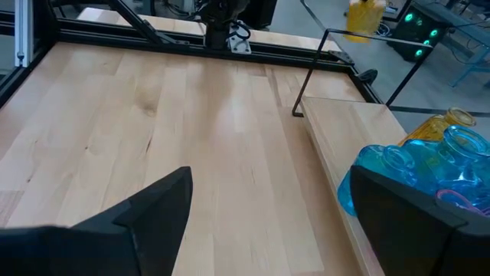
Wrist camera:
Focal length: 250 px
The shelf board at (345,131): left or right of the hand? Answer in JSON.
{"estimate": "right"}
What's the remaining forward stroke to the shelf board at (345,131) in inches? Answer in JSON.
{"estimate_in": 12.8}
